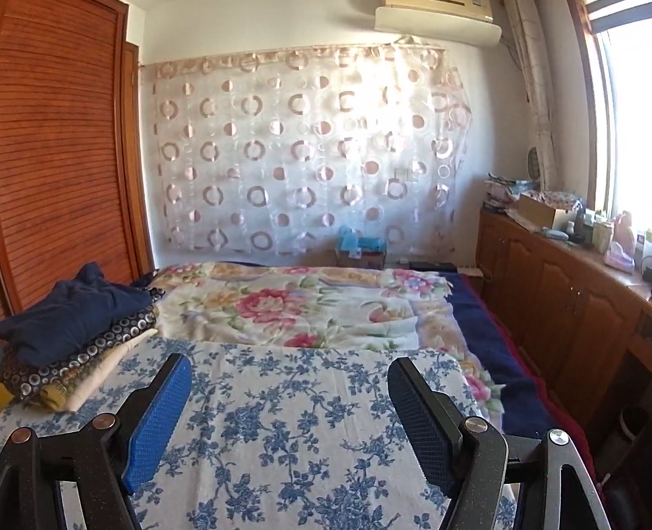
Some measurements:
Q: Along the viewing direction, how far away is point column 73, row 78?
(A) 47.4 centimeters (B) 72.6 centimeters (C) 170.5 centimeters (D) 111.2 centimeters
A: B
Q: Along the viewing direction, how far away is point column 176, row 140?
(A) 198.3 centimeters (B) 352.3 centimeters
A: A
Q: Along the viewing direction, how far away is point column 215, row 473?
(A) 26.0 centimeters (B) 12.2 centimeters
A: A
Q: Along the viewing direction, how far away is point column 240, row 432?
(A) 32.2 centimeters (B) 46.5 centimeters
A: A
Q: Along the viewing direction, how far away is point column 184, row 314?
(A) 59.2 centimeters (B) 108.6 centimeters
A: B
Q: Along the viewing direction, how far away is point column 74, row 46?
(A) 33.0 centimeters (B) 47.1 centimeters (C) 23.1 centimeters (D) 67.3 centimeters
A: D
